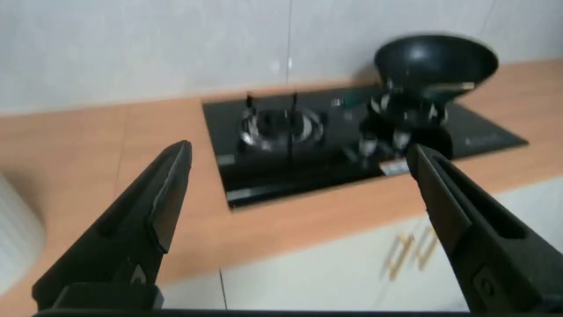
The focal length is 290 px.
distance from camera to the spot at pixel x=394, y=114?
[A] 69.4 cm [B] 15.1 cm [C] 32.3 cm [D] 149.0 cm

A

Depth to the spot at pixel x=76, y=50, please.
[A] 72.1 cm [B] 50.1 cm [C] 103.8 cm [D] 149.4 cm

A

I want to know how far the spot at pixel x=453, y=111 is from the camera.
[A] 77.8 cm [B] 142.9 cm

A

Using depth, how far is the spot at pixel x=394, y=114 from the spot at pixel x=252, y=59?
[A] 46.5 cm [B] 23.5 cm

A

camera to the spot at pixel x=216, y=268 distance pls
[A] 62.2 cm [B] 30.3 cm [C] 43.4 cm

C

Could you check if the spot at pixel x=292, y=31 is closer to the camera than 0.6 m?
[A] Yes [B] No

B

